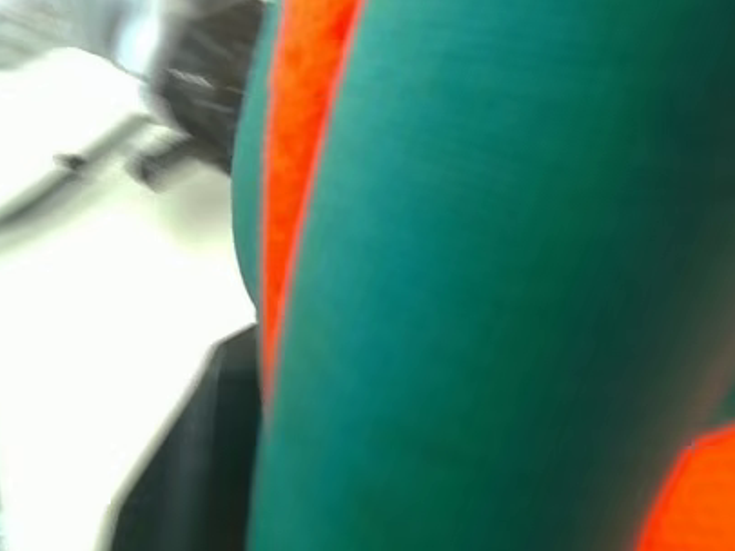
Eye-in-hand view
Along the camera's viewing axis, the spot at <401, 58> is 5.4 centimetres out.
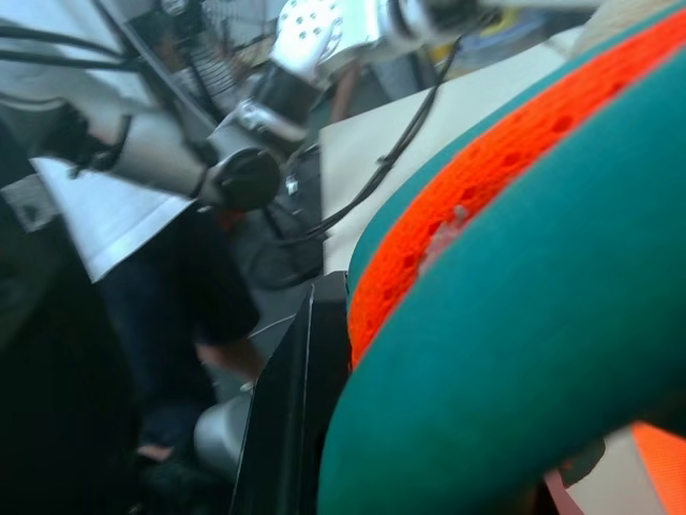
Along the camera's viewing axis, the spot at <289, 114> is 35.5 centimetres out.
